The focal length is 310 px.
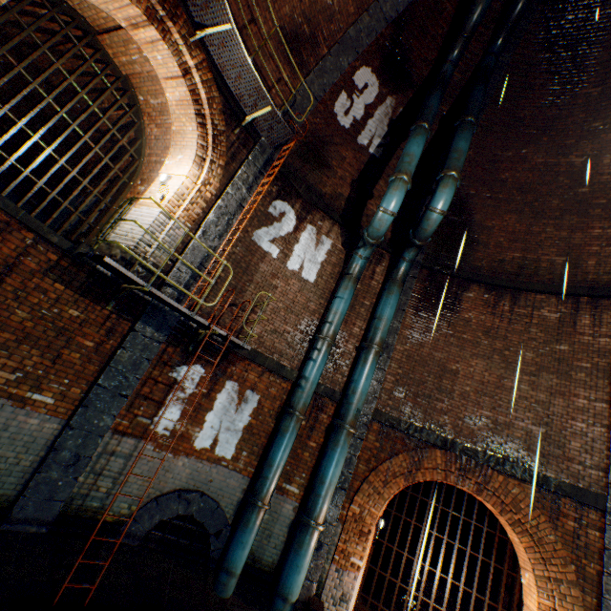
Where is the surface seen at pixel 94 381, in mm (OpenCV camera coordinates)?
(-3970, 1431, 5762)

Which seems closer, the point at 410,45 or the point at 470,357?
the point at 470,357

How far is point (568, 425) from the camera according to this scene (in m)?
6.97

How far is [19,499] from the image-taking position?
195 inches

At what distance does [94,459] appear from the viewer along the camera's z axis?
5.80m

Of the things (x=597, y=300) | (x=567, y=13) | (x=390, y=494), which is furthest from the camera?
(x=567, y=13)

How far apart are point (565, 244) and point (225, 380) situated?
1031cm

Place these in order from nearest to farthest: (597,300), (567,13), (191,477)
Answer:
(191,477), (597,300), (567,13)

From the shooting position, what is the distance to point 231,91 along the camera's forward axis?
732 centimetres

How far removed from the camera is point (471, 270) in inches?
379

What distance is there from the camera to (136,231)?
637 centimetres

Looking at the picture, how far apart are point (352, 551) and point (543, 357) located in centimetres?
670

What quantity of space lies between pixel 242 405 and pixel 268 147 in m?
6.75

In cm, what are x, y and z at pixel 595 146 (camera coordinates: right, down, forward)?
(845, -463, 891)

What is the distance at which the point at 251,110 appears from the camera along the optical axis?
7.94 metres

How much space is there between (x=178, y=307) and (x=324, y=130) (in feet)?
23.8

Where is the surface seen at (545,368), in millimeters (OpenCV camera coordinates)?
(6079, 1607, 7734)

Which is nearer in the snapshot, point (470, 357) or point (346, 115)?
point (470, 357)

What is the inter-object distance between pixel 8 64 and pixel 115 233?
8.01 meters

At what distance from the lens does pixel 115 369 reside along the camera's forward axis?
5.84 metres

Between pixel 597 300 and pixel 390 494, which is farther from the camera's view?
pixel 597 300

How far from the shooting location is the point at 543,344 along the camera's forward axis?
8031 mm

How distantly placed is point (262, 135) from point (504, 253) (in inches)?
317
